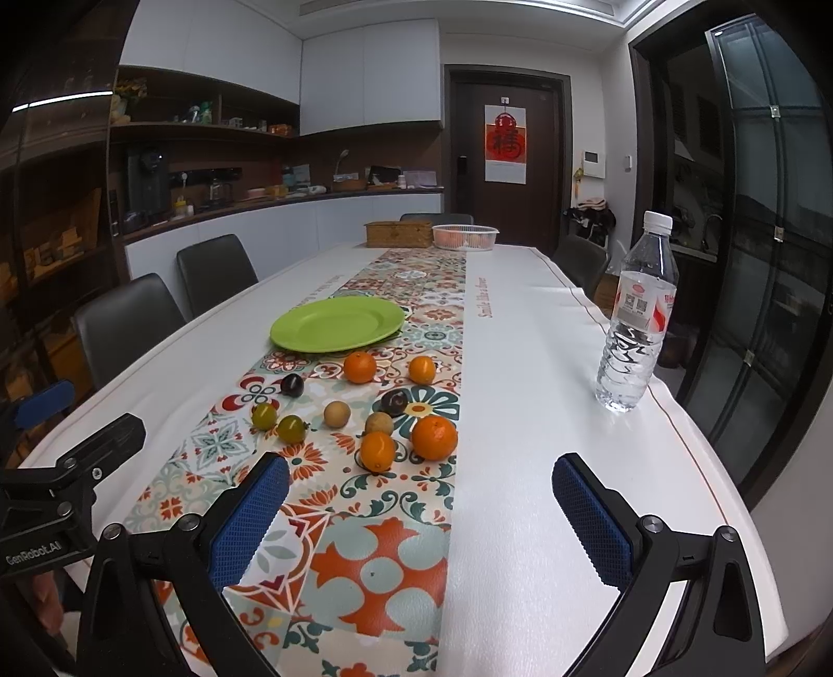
I'm about to grab the orange at (432, 436). How wide is it? Tell me briefly.
Just about 3.9 cm.
camera to the tiled floral runner distance pls
Answer in a sentence.
The depth is 16.6 cm.
Could you estimate how far the orange at (432, 436) is from the camera? Tell me briefly.
Estimated at 26.0 cm.
Which is farther away in this picture, the woven box or the green plate? Answer in a sentence.
The woven box is the farther one.
